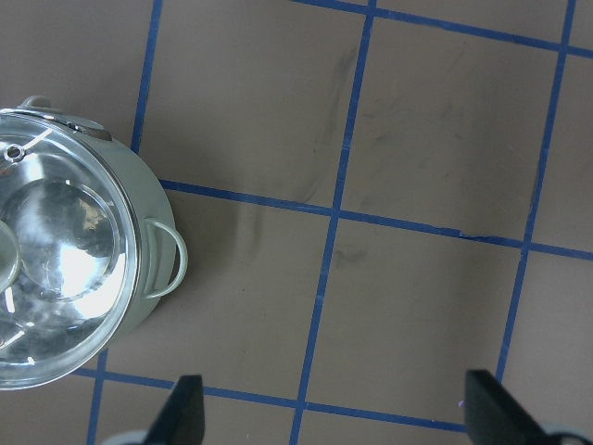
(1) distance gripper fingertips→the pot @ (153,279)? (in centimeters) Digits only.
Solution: 28.0
